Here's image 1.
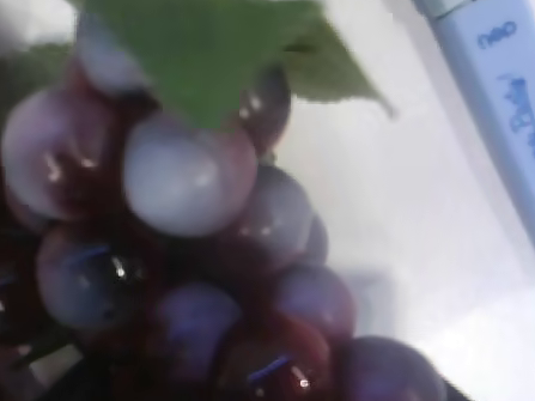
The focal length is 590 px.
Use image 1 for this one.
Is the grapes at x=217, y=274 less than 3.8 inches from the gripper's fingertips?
yes

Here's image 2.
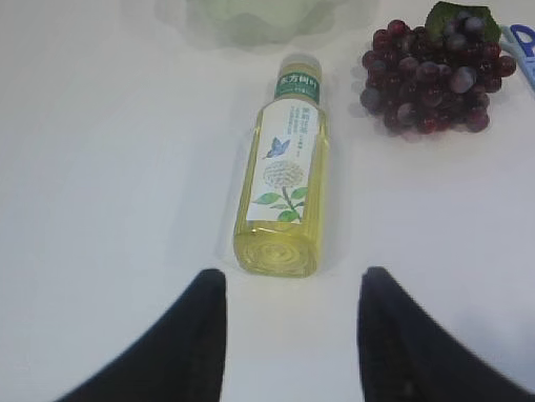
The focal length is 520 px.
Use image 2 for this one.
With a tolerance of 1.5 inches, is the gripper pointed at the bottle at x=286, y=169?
no

